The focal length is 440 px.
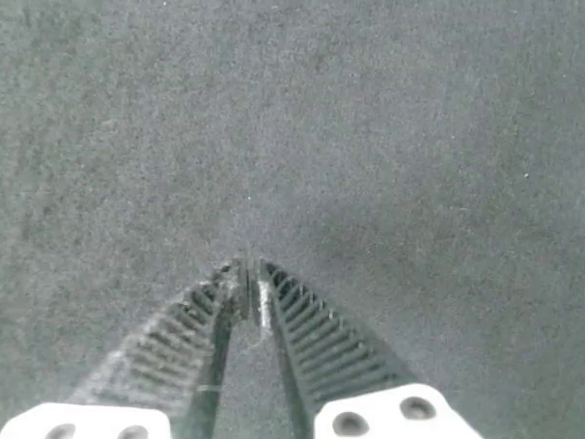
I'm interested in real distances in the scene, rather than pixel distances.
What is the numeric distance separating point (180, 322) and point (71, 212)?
0.281ft

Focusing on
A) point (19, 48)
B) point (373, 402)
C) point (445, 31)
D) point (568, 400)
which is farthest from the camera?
point (568, 400)

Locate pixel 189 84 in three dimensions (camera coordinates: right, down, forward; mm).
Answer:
(-38, -50, 162)

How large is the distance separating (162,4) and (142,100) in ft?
0.12

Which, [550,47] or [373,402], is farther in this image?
[550,47]

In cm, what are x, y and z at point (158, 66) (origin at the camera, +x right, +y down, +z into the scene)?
(-4.9, -5.6, 16.0)

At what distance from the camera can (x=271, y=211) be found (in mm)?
170

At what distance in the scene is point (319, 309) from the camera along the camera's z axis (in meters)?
0.11

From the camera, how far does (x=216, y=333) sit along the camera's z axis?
0.10m

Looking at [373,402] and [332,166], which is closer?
[373,402]

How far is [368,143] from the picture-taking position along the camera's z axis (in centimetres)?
17.3

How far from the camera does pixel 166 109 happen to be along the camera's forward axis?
16.1 centimetres

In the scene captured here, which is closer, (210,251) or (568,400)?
(210,251)

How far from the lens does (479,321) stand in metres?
0.19

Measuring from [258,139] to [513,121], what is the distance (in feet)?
0.34

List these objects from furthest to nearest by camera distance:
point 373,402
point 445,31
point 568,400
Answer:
point 568,400 → point 445,31 → point 373,402

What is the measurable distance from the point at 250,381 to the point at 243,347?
0.046ft

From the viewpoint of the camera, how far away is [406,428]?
73mm

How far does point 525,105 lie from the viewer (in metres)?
0.18

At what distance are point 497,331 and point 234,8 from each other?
16.8 cm

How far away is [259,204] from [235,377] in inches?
2.73

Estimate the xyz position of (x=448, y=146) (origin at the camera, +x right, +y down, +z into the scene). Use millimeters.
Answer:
(63, -30, 178)

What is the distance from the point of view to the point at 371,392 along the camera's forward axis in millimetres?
83
